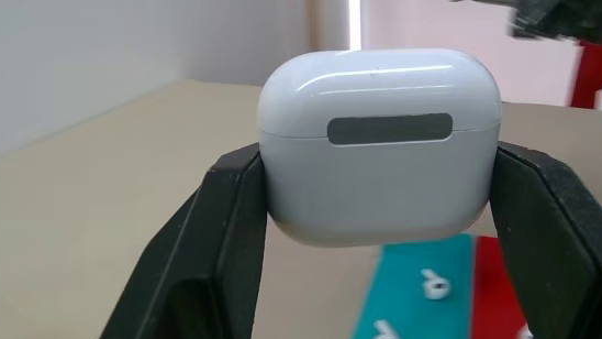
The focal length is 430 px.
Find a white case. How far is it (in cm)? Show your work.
Position in the image: (370, 164)
Opposite edges: (260, 150), (496, 144)
Size in the image = sqrt((496 - 260)**2 + (150 - 144)**2) = 236 px
Real size ~ 4.8 cm
Distance = focal length * real size / size in the image = 430 * 4.8 / 236 = 8.7 cm
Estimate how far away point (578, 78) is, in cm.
83.4
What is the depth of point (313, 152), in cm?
8.4
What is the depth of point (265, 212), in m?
0.094
